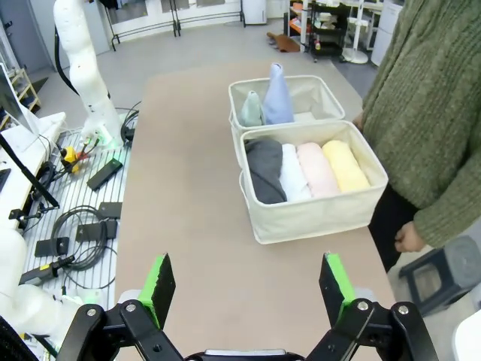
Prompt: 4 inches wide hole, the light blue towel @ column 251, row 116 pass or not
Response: yes

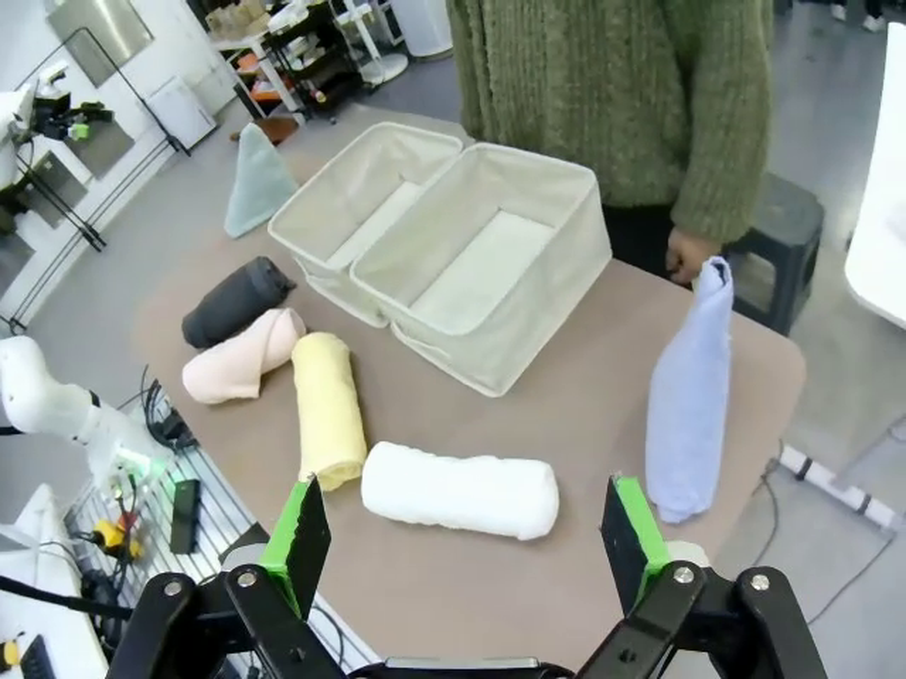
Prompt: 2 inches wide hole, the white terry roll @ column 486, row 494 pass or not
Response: no

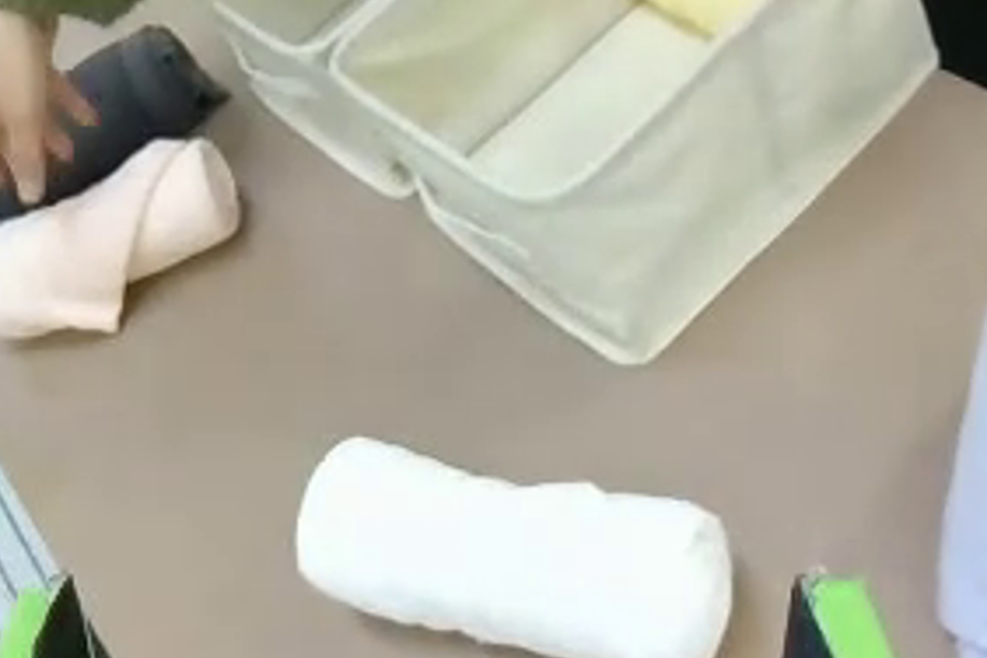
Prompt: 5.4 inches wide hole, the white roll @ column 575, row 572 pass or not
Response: yes

